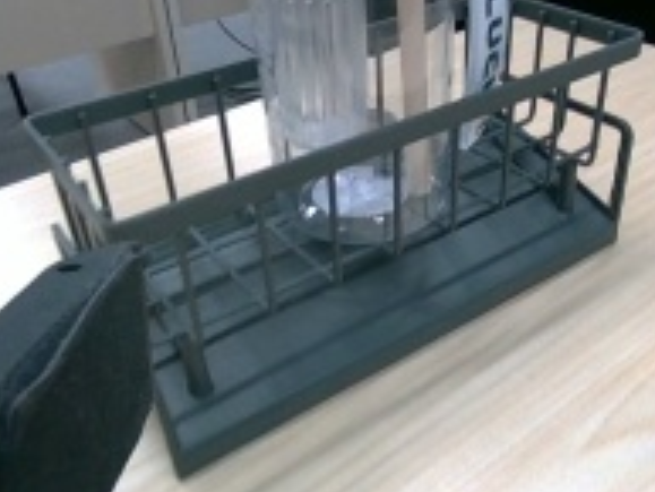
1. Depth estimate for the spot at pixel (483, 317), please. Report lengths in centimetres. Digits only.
33
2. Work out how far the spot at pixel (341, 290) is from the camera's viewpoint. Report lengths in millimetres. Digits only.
310
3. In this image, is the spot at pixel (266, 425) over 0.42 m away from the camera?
No.
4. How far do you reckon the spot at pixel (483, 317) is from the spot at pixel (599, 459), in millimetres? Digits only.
84
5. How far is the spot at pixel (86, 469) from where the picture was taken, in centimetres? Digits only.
8
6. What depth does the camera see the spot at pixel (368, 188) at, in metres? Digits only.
0.29
